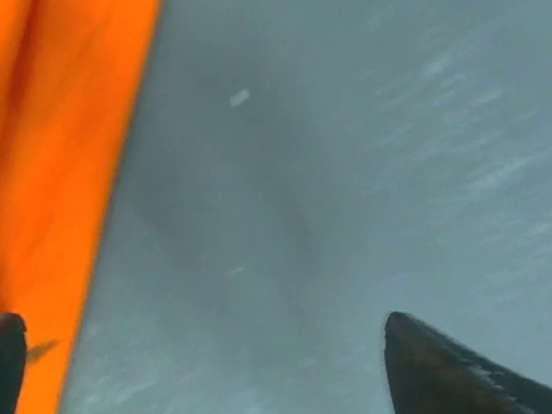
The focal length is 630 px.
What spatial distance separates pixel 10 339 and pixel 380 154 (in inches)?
4.41

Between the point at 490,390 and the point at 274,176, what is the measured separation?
101 millimetres

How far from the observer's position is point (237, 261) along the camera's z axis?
0.191 metres

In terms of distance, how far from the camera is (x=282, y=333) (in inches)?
7.66

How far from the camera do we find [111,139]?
180mm

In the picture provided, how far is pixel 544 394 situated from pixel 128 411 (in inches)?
5.52

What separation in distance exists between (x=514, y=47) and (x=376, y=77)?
0.038 metres

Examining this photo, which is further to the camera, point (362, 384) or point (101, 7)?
point (362, 384)

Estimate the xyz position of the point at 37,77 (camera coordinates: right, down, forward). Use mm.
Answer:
(-67, -37, 173)

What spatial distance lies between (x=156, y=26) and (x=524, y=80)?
0.103 metres

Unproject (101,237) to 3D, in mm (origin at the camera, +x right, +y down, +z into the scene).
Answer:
(-54, 9, 190)

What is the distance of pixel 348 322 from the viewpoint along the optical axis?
19.4 centimetres

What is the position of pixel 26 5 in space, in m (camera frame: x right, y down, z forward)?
(-0.067, -0.054, 0.165)

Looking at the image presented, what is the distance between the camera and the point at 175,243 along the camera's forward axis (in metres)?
0.190

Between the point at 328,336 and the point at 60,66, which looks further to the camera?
the point at 328,336

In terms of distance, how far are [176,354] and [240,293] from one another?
0.096 feet

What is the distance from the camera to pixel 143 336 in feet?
0.641

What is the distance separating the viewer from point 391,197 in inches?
7.35

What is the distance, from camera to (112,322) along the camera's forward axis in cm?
19.5

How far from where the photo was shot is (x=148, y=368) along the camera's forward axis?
0.647 feet

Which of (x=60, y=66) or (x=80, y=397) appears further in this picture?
(x=80, y=397)
